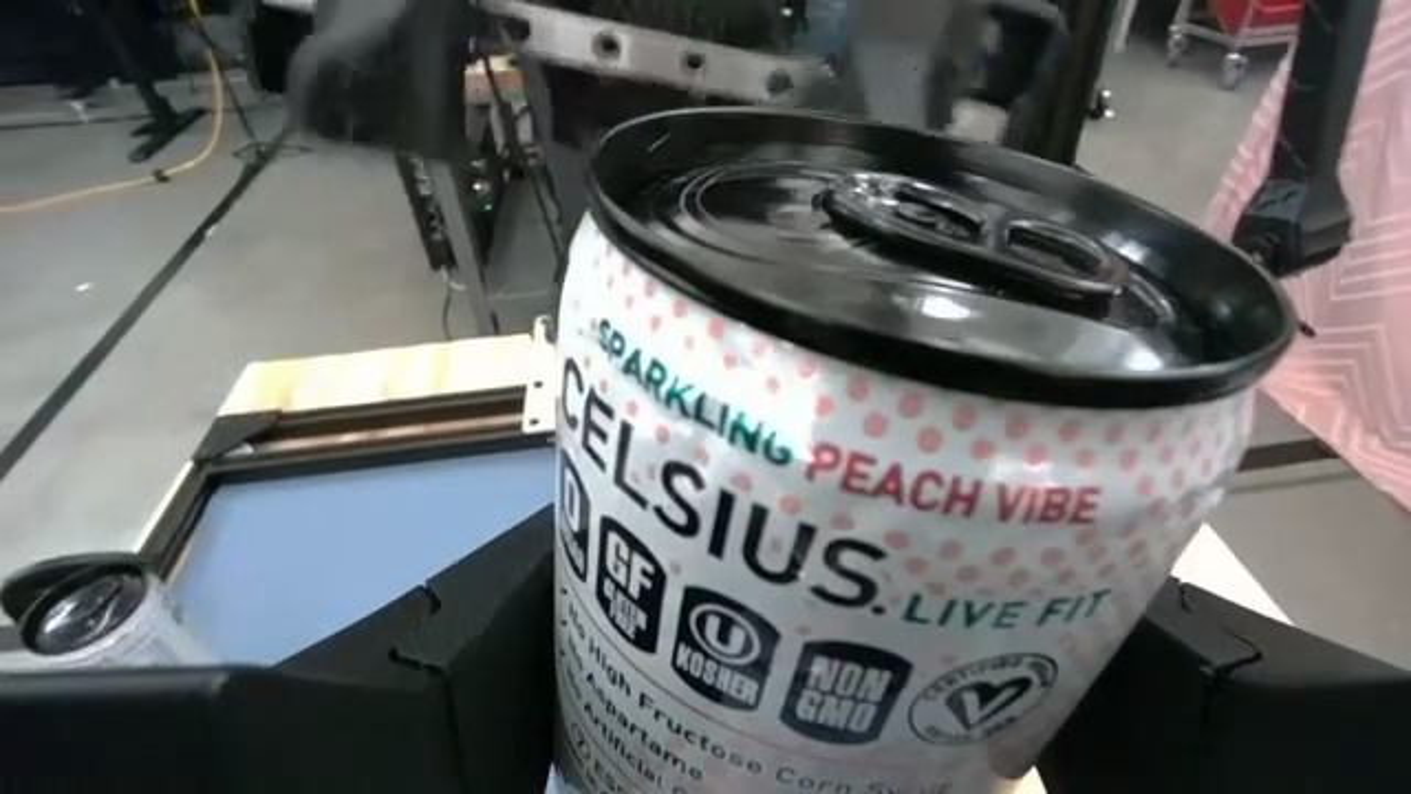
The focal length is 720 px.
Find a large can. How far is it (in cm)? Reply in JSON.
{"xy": [918, 353], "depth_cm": 4.6}
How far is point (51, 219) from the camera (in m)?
2.94
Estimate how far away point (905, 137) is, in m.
0.09
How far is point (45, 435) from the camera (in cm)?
187.2
